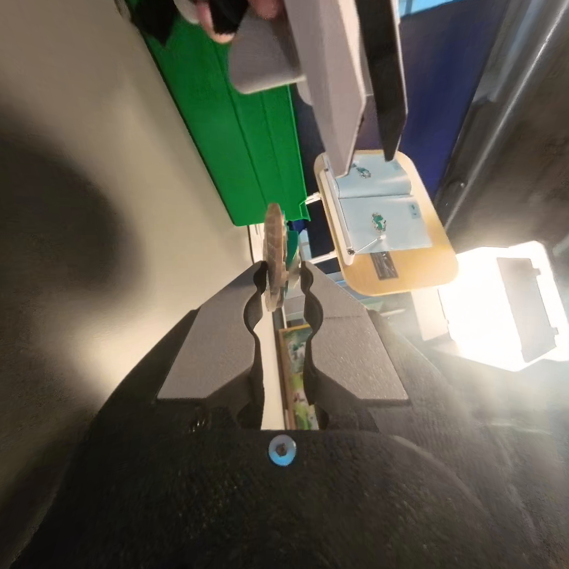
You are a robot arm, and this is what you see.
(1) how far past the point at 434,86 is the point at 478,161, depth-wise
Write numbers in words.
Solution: One thousand two hundred thirty-nine millimetres
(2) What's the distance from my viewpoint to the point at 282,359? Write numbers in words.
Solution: Four hundred fifty-six millimetres
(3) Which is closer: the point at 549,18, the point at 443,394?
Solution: The point at 443,394
